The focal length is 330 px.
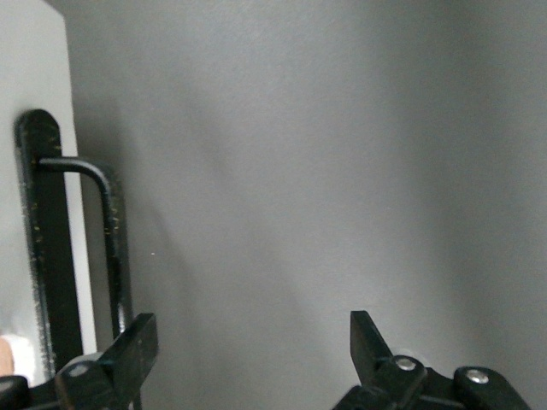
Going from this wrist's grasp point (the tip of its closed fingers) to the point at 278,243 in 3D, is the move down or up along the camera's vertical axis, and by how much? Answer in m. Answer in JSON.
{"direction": "up", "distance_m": 0.030}

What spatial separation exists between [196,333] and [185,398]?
72 millimetres

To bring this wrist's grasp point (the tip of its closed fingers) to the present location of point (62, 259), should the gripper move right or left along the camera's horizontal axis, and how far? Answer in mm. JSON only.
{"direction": "left", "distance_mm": 105}

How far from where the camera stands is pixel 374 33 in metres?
0.286

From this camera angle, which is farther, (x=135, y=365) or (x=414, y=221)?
(x=414, y=221)

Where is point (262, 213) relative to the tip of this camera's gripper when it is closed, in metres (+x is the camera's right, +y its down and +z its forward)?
(-0.002, -0.058, 0.142)

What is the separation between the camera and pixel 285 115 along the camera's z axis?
11.51 inches

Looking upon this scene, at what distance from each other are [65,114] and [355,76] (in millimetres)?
225

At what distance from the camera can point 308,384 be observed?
339mm

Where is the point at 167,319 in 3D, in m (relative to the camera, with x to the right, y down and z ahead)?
(-0.105, 0.107, 0.317)

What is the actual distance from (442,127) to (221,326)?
11.06 inches

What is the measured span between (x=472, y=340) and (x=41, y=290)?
381mm

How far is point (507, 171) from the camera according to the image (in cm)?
31.4

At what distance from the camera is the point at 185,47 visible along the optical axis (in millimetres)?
277

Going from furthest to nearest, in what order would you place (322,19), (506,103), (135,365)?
(506,103) → (322,19) → (135,365)

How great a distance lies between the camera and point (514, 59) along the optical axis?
0.973 ft

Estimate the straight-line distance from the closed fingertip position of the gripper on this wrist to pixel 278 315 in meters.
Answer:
0.166

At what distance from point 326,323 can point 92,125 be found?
282 millimetres

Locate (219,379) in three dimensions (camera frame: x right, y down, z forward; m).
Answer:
(-0.057, 0.172, 0.331)

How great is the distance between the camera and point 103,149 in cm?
28.7

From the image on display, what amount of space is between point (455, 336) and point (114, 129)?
0.387 metres

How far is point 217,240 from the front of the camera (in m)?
0.307

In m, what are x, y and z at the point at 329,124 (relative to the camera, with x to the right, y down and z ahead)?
(0.048, -0.076, 0.296)

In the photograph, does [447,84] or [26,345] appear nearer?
[26,345]

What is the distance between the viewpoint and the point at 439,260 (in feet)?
1.068

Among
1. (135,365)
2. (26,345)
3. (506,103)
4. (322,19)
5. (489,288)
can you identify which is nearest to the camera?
(135,365)

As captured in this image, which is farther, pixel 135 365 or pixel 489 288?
pixel 489 288
